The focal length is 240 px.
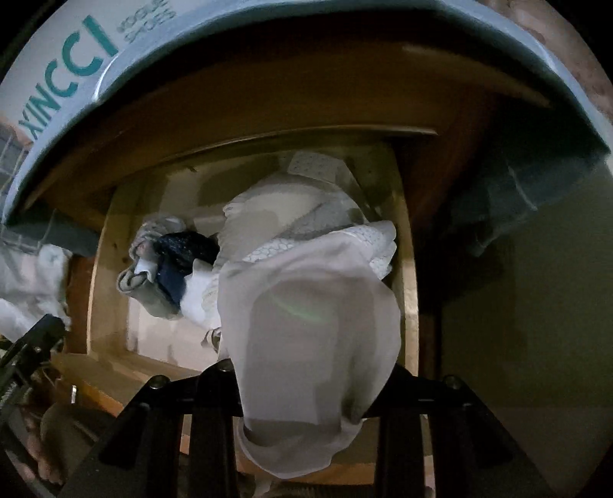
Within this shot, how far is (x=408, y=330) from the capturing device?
15.1 centimetres

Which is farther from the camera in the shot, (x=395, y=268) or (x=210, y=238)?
(x=210, y=238)

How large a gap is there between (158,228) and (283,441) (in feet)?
0.89

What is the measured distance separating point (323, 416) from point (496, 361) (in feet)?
0.81

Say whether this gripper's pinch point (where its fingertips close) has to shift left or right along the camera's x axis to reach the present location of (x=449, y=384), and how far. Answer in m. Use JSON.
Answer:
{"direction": "right", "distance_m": 0.053}

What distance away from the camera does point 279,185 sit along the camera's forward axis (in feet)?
0.68

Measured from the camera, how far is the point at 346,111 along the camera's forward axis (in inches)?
4.24

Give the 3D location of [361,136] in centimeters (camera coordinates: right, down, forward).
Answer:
(6.6, -14.7, 24.4)

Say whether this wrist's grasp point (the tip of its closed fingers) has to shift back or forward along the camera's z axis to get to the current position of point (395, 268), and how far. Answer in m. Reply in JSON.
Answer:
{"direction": "forward", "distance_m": 0.046}

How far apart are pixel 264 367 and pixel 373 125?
0.14 meters

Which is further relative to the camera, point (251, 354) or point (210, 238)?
point (210, 238)

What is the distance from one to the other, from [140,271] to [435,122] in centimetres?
26.5

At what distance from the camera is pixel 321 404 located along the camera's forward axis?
0.07m

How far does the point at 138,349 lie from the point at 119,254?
137 millimetres

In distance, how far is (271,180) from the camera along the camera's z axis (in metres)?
0.21

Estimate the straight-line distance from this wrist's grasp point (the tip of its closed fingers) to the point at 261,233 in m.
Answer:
0.09

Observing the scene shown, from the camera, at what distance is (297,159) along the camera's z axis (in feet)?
0.76

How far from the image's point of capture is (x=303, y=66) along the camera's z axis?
0.08 metres

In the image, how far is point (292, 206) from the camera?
0.19 metres

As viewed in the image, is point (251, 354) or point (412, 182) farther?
point (412, 182)

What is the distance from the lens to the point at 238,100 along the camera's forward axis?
96 millimetres

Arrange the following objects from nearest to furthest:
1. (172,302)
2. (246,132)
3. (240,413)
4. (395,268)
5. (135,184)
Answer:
(240,413)
(246,132)
(395,268)
(172,302)
(135,184)

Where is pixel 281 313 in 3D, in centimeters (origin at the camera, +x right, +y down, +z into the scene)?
(-0.8, 1.8, 8.0)

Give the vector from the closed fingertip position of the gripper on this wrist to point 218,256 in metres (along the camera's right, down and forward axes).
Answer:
(-0.078, -0.041, 0.070)

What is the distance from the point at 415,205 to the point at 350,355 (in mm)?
163

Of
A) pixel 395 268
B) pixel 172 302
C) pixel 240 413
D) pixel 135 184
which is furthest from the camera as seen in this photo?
pixel 135 184

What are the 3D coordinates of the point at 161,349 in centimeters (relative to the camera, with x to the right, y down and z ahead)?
(-18.4, 11.3, 24.5)
